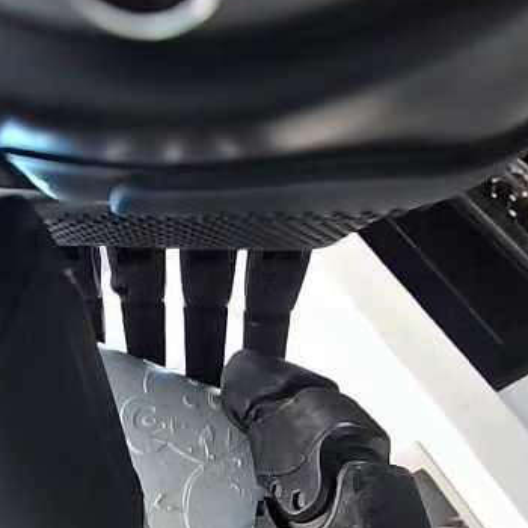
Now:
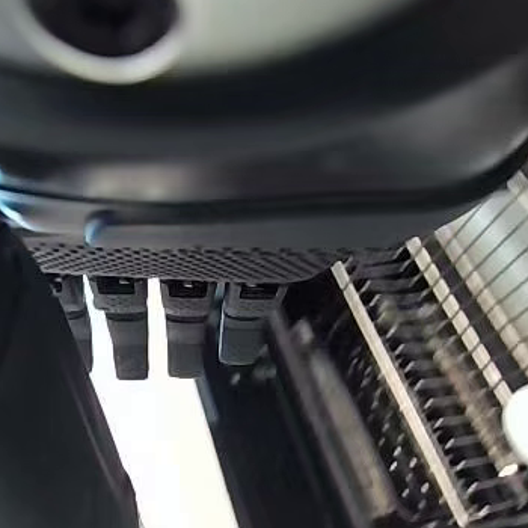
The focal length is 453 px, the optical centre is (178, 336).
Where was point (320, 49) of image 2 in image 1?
moved
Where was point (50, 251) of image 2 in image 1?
moved
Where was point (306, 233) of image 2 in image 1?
on the gripper
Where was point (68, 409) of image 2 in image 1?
on the gripper
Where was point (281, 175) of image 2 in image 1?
moved
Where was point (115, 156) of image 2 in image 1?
moved
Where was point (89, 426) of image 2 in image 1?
on the gripper
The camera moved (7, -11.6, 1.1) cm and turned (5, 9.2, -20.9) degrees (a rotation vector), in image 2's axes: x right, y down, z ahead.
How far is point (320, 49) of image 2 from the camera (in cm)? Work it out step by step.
Match in image 1: it moved, so can't triangulate
Depth ~ 4.5 cm
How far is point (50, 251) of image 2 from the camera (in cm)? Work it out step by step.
Match in image 1: it moved, so can't triangulate
Depth ~ 8.2 cm
